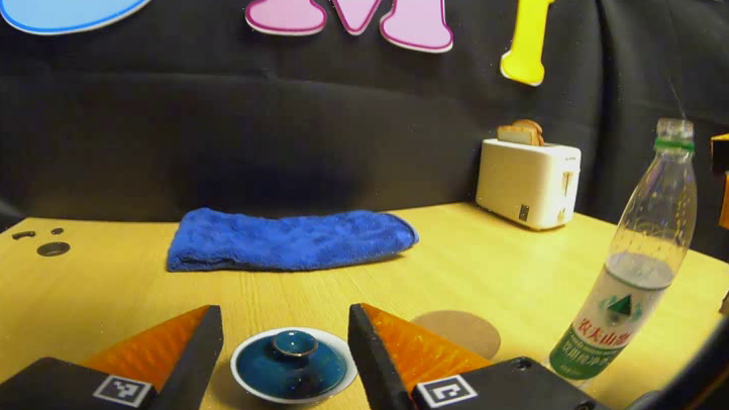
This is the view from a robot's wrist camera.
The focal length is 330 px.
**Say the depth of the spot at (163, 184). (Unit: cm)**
about 40.5 cm

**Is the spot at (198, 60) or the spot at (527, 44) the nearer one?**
the spot at (198, 60)

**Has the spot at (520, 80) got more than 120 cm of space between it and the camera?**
no

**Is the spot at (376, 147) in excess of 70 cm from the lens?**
no

